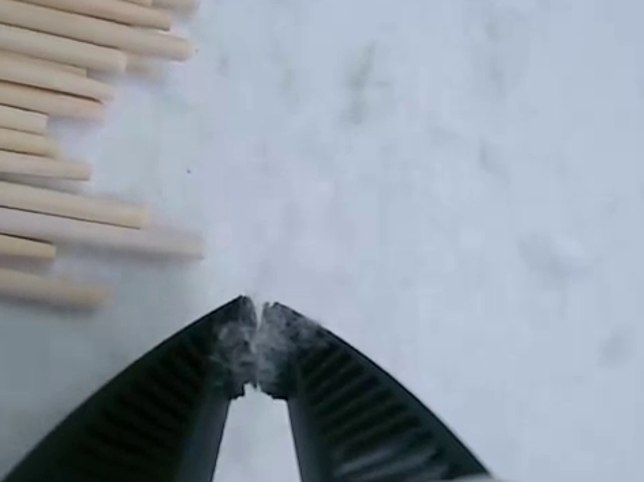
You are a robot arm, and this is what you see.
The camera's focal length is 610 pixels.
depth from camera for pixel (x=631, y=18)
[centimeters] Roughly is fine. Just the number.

21

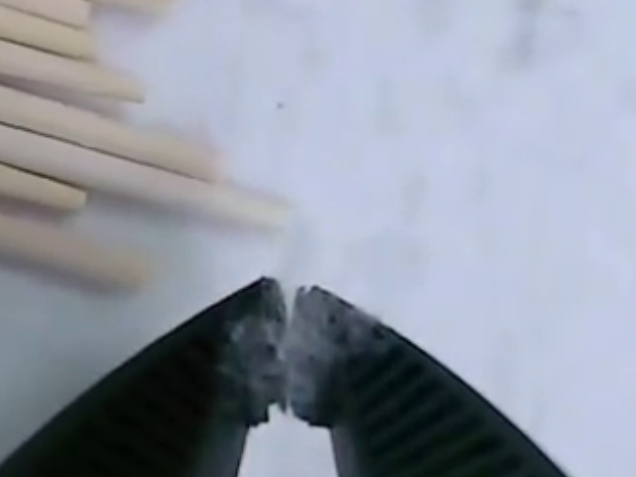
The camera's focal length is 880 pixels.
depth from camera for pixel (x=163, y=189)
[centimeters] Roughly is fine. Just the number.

15

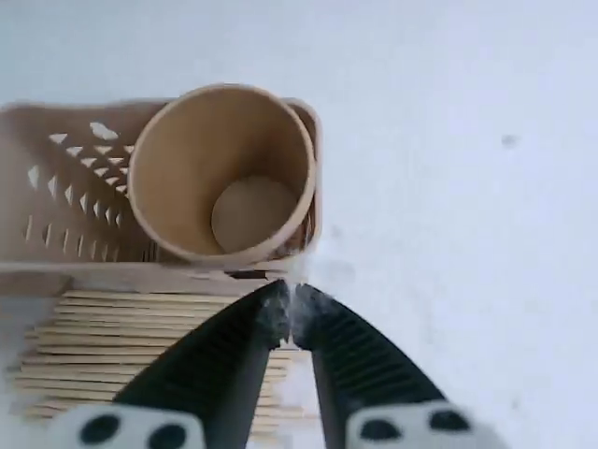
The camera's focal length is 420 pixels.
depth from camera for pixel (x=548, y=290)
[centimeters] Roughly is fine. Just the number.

32

